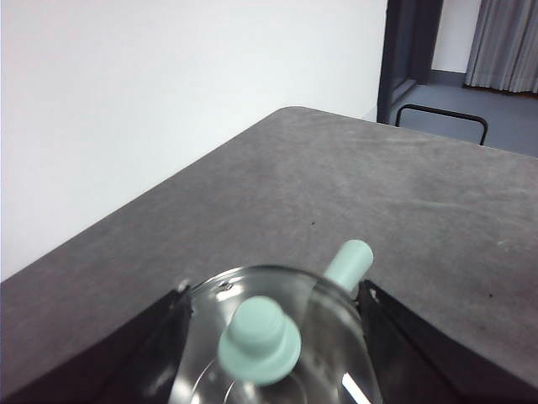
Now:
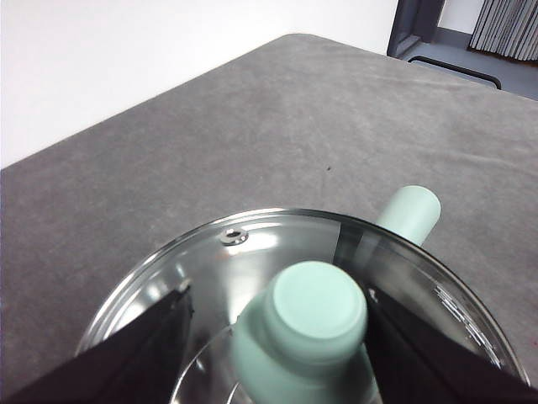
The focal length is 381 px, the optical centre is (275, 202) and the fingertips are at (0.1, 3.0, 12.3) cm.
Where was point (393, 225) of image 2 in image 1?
[333, 272]
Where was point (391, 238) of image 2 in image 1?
[323, 282]
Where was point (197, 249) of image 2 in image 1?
[202, 296]
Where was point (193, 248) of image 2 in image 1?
[199, 296]
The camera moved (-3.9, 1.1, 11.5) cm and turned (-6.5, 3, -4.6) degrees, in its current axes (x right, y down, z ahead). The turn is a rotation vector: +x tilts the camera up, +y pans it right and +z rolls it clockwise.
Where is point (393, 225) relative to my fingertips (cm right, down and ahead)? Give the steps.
Same point in image 1: (333, 272)
Lens distortion: small
Corrected for the turn = (333, 272) rotated by (6.5, -3, 4.6) degrees = (308, 231)
Parallax in x = 308 − 393 = -85 px
Pixels from centre = 308 − 275 = 33 px
Depth = (focal length × move right − pixels from centre × move ahead) / parallax = (381 × (-3.9) − 33 × 11.5) / (-85) = (-1485.9 − 379.5) / (-85) = -1865.4 / (-85) = 21.9 cm
Right of the camera = (x − centre x) × depth / focal length = (393 − 275) × 21.9 / 381 = 6.8 cm
Down from the camera = (y − centre y) × depth / focal length = (225 − 202) × 21.9 / 381 = 1.3 cm
Offset = (right, down, depth) − fingertips = (6.8, 1.3, 21.9) − (0.1, 3.0, 12.3) = (6.7, -1.7, 9.6) cm
Is that point where the fingertips would close? no
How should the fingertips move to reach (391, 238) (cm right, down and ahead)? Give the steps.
Same point in image 1: (323, 282)
Lens distortion: small
Corrected for the turn = (323, 282) rotated by (6.5, -3, 4.6) degrees = (297, 240)
Parallax in x = 297 − 391 = -94 px
Pixels from centre = 297 − 275 = 22 px
Depth = (focal length × move right − pixels from centre × move ahead) / parallax = (381 × (-3.9) − 22 × 11.5) / (-94) = (-1485.9 − 253) / (-94) = -1738.9 / (-94) = 18.5 cm
Right of the camera = (x − centre x) × depth / focal length = (391 − 275) × 18.5 / 381 = 5.6 cm
Down from the camera = (y − centre y) × depth / focal length = (238 − 202) × 18.5 / 381 = 1.7 cm
Offset = (right, down, depth) − fingertips = (5.6, 1.7, 18.5) − (0.1, 3.0, 12.3) = (5.5, -1.3, 6.2) cm
Is that point where the fingertips would close? no
